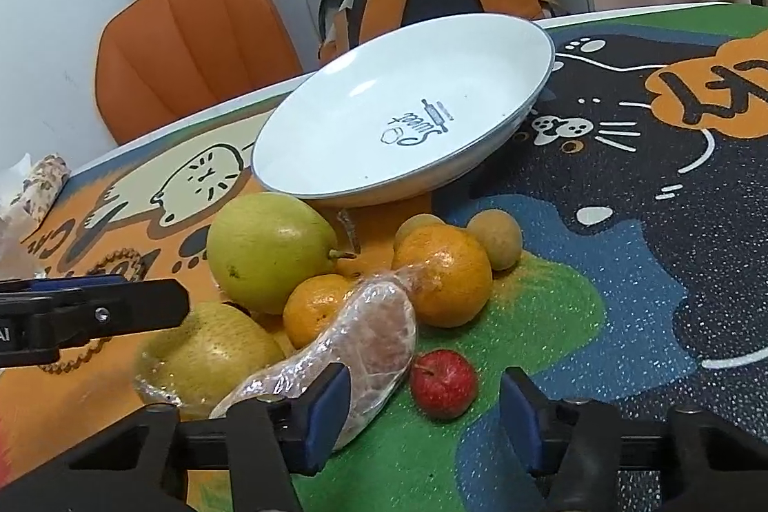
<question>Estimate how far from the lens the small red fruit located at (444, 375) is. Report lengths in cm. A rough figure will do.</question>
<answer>Around 19 cm.</answer>
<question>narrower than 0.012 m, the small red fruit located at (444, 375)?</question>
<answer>No.</answer>
